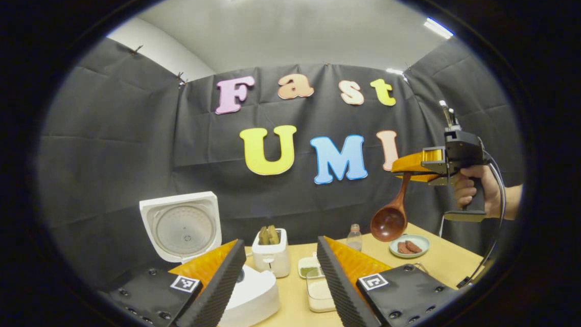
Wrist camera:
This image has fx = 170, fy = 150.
Seen from the camera, pixel <365, 172> lies at a depth of 0.998 metres.
Of pixel <253, 177> and pixel <176, 240>, the more remote from the camera is pixel <253, 177>.
Pixel <251, 254> lies at a distance from pixel <366, 229> of about 0.773 metres.
The depth of pixel <251, 254> is 0.755 metres.
Taking depth into account, pixel <163, 136> and pixel <253, 177> are 0.719 metres apart.
From the camera's viewpoint, the closer of pixel <163, 136> and pixel <371, 75> is pixel <163, 136>.
